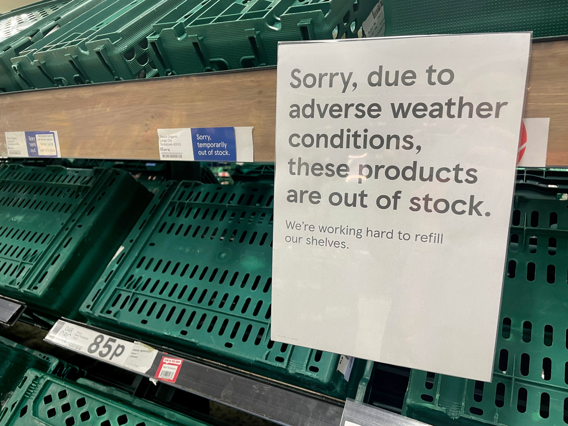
the white sign at (396, 197), width
(Unit: cm) A rough figure will do.
Answer:
20 cm.
closer one? the white sign at (396, 197) / the green plastic crate at (209, 286)
Answer:
The white sign.
Longest visible extent of the printed sticker on crate at (207, 144) (cm)? A rough figure will do.
Answer:
10 cm.
Distance of the blue shelf label at (33, 144) from the lens (cm)? A rough figure will do.
Answer:
64 cm.
